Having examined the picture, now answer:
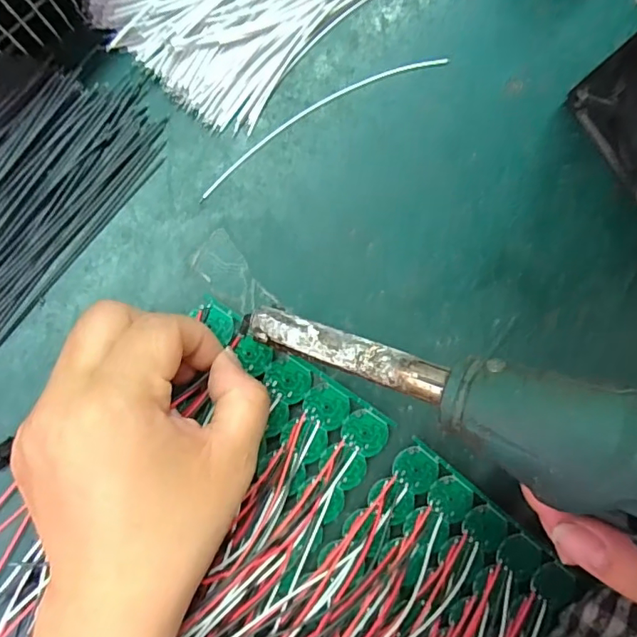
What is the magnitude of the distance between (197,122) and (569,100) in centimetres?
18.6

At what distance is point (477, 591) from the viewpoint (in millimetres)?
242

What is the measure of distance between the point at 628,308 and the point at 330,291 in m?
0.156

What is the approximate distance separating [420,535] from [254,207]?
173 mm

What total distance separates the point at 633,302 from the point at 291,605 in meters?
0.224

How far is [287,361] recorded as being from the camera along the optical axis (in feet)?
0.784

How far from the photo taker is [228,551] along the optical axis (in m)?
0.224

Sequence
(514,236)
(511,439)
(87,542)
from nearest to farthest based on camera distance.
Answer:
(511,439) < (87,542) < (514,236)

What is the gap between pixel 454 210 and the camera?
262 mm

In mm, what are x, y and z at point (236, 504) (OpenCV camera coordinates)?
(-30, 68, 190)

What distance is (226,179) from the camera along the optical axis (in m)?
0.246

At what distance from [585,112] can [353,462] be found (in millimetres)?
209

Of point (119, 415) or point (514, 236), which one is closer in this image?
point (119, 415)

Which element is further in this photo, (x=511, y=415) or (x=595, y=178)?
(x=595, y=178)

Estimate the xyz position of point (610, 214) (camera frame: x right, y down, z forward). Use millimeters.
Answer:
(151, -53, 268)

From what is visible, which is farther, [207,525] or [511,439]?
[207,525]

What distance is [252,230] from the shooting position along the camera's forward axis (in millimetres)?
249

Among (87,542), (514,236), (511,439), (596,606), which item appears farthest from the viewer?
(514,236)

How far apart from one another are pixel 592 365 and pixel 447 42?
180mm

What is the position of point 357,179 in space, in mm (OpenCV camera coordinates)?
(19, -69, 257)

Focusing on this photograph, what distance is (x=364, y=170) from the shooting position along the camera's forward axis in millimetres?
258

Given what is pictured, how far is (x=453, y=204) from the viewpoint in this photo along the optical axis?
26.3 cm

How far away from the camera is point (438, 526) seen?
0.794 feet
